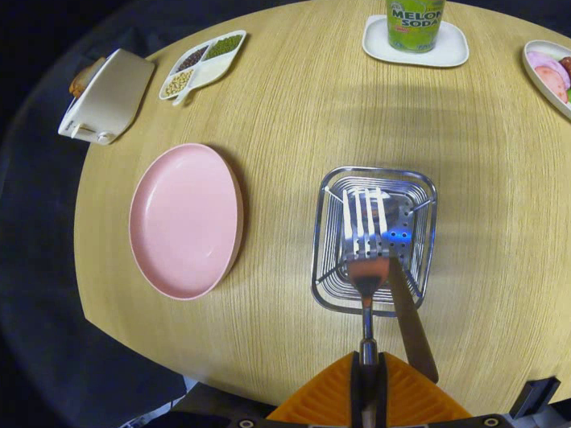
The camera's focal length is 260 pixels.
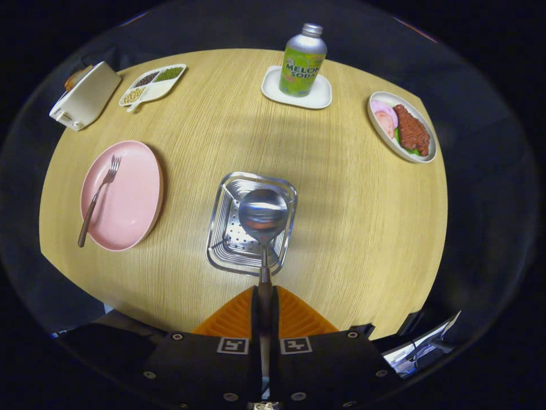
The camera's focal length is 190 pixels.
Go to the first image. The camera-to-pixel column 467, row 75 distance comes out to two hundred twenty-six millimetres.
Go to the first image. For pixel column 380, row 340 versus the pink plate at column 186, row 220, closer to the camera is pixel column 380, row 340.
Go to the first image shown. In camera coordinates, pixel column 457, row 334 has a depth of two hundred two millimetres.
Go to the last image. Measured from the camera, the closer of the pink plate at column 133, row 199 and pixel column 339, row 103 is the pink plate at column 133, row 199.
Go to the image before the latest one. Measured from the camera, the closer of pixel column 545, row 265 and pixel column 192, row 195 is pixel column 545, row 265.
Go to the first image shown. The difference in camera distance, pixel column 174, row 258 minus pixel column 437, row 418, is two hundred ninety-two millimetres.
